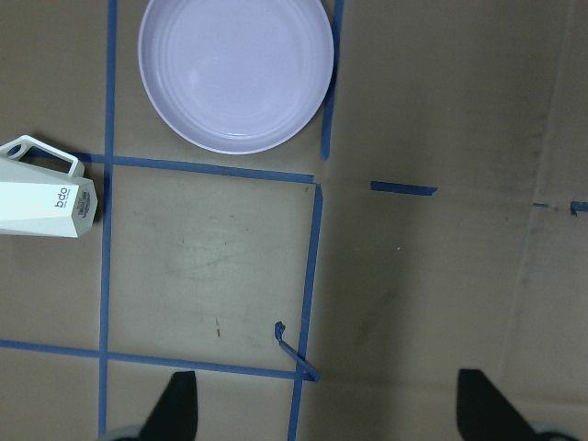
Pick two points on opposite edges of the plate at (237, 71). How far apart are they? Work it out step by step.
Physical size ≈ 19.5 cm
Opposite edges: (141, 77), (330, 77)
Size in pixels = 330 - 141 = 189 px
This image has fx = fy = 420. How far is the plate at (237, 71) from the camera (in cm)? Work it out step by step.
Depth = focal length × physical size / size in pixels = 420 × 19.5 / 189 = 43.3 cm
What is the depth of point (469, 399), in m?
0.136
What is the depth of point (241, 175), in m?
0.477
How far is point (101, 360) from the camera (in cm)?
52.1
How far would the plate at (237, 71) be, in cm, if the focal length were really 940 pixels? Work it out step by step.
Depth = focal length × physical size / size in pixels = 940 × 19.5 / 189 = 97.0 cm
